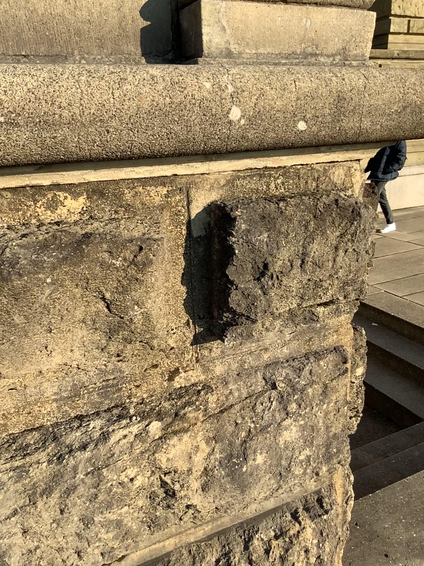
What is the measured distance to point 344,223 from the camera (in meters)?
1.05

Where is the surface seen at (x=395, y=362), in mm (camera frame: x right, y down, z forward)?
(1525, 709, 3881)

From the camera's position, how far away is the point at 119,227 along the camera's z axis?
85 centimetres

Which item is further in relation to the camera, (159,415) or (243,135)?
(159,415)

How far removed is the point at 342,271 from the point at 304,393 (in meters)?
0.34

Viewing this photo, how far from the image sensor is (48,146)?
27.9 inches

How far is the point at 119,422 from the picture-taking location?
0.98m

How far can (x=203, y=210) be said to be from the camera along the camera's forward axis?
0.98 m

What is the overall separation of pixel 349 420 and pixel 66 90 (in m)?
1.21

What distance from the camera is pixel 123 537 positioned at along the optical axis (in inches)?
41.1

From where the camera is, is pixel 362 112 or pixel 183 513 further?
pixel 183 513

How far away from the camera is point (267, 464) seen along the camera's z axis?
3.84 feet

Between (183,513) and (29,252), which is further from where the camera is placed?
(183,513)

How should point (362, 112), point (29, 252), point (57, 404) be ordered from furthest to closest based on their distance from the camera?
point (57, 404) → point (362, 112) → point (29, 252)

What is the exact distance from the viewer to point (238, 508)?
118 centimetres

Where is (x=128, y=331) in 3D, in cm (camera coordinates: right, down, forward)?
(-16, 11, 92)

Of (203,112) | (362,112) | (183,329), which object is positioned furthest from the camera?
(183,329)

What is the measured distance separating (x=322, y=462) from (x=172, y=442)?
48 centimetres

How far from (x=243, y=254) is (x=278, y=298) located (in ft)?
0.47

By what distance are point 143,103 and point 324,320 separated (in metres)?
0.71

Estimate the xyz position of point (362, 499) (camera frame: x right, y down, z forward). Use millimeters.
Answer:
(707, 1041, 2193)

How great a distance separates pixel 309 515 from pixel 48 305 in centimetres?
98

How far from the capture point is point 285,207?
38.8 inches
